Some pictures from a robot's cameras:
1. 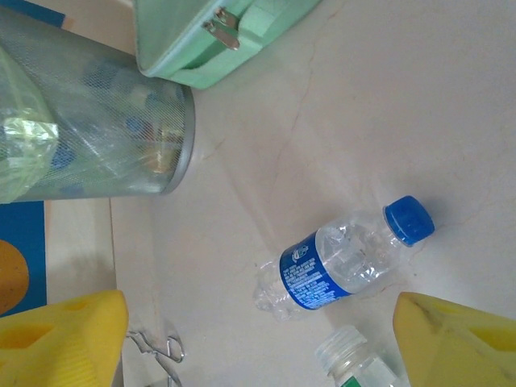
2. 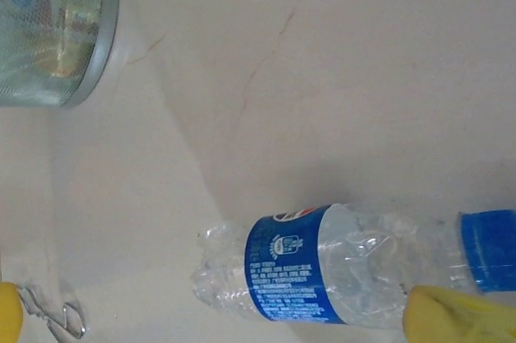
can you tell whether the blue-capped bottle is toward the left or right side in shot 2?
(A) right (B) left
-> A
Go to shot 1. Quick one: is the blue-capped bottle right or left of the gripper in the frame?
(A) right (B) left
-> A
